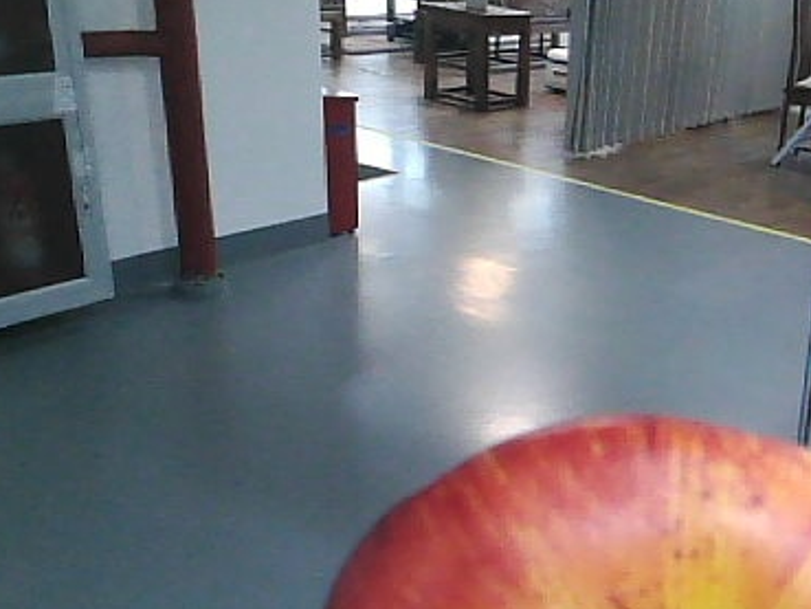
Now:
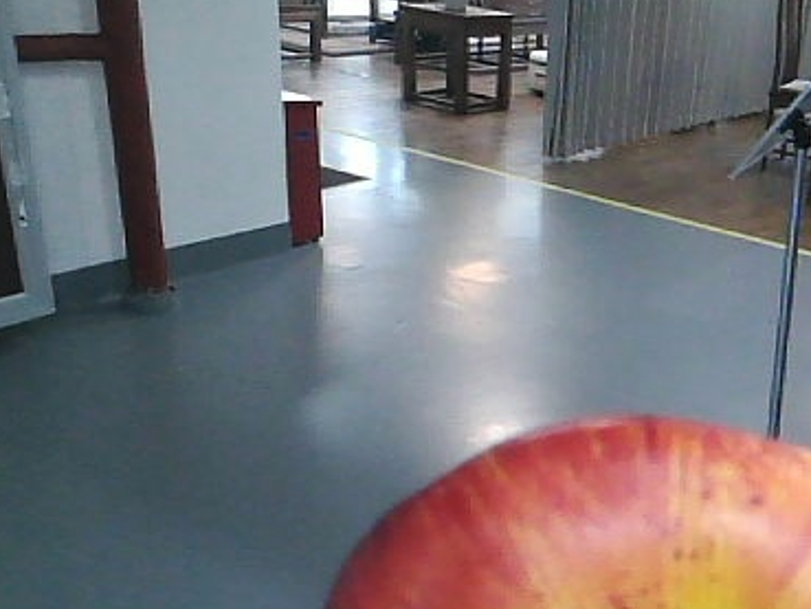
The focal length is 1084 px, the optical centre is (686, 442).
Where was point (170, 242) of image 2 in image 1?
[219, 232]
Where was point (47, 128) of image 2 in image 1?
[105, 121]
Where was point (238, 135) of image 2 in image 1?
[281, 129]
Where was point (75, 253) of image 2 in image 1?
[132, 241]
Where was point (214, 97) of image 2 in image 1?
[259, 92]
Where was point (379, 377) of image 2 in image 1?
[420, 359]
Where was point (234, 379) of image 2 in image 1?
[284, 360]
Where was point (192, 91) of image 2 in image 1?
[239, 86]
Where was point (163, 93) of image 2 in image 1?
[212, 88]
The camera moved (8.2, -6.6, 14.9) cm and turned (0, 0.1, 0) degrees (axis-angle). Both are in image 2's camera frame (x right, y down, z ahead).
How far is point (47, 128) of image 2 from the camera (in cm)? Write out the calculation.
In image 1: (105, 121)
Lens distortion: small
Without the rotation = (105, 121) rotated by (0, -0.1, 0) degrees = (103, 121)
Shift in x = 103 - 47 = 56 px
Pixels from centre = 103 - 686 = -583 px
Depth = (focal length * move right - pixels from centre * move ahead) / shift = (1084 * 8.2 - (-583) * 14.9) / 56 = (8888.8 - (-8686.7)) / 56 = 17575.5 / 56 = 313.8 cm
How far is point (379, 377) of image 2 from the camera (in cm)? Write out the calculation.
In image 1: (420, 359)
Lens distortion: small
Without the rotation = (420, 359) rotated by (0, -0.1, 0) degrees = (418, 359)
Shift in x = 418 - 379 = 39 px
Pixels from centre = 418 - 686 = -268 px
Depth = (focal length * move right - pixels from centre * move ahead) / shift = (1084 * 8.2 - (-268) * 14.9) / 39 = (8888.8 - (-3993.2)) / 39 = 12882 / 39 = 330.3 cm
